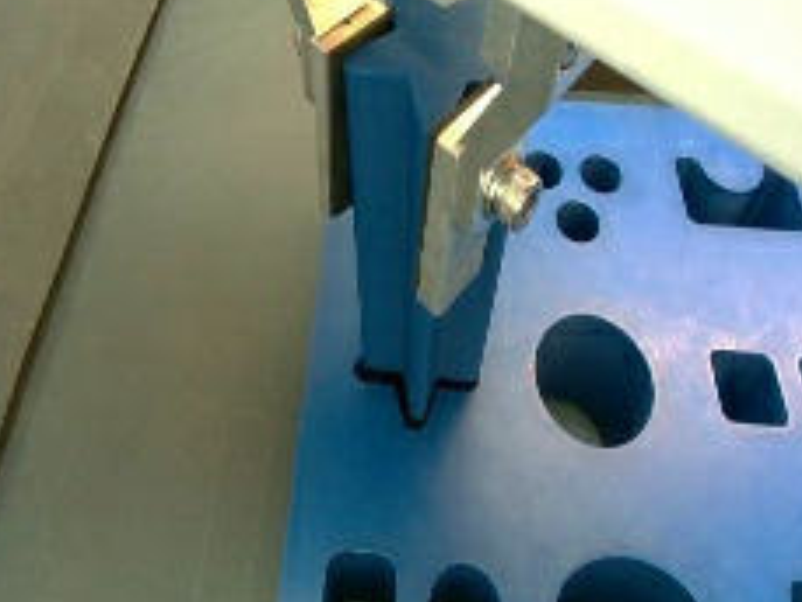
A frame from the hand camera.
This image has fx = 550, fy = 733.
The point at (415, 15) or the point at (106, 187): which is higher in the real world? the point at (415, 15)
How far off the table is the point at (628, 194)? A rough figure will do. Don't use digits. five centimetres
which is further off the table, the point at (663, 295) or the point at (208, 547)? the point at (663, 295)
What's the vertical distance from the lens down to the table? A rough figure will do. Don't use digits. twenty-three centimetres
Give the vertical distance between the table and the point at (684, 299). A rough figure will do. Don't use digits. five centimetres
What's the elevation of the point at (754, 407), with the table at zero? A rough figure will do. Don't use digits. four centimetres
